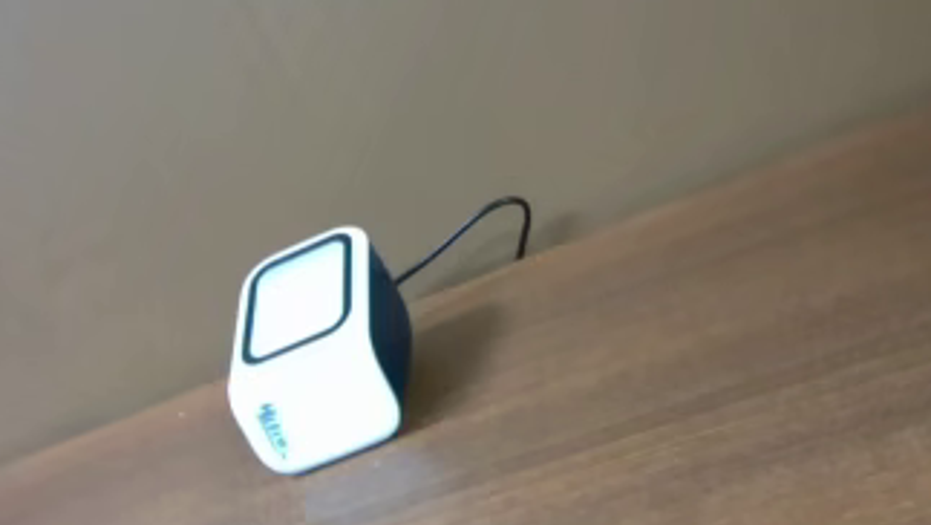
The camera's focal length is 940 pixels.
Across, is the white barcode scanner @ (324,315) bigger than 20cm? no
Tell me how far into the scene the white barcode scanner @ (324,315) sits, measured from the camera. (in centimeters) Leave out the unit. 52.1
